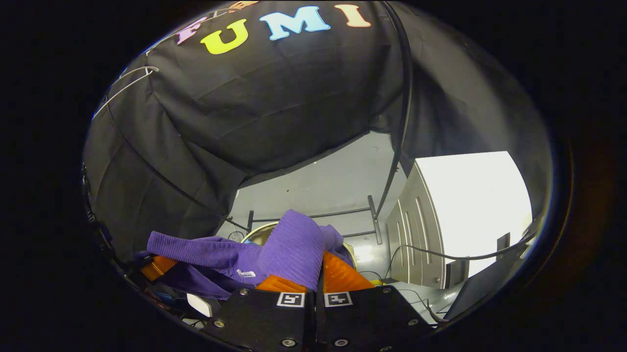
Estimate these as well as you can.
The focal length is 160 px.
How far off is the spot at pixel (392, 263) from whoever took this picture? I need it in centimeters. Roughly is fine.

58cm

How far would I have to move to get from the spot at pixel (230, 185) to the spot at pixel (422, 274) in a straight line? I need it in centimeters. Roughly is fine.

135cm

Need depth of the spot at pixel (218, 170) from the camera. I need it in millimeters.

1068mm

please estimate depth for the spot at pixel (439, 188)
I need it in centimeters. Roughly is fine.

30cm

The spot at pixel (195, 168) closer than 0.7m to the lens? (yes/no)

No

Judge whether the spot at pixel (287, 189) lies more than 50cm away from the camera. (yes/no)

Yes

